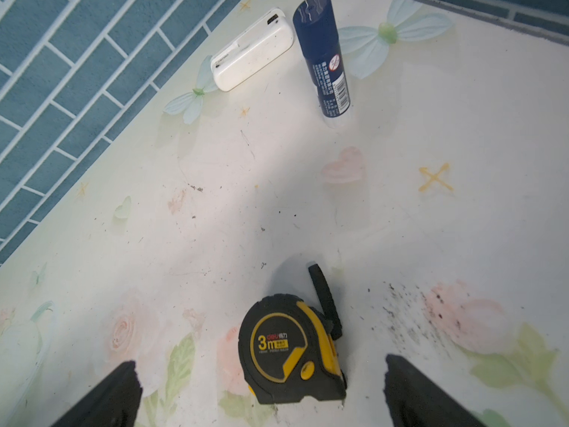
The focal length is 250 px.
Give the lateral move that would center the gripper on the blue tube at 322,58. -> right 4.6 cm
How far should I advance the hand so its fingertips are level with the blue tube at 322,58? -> 14.9 cm
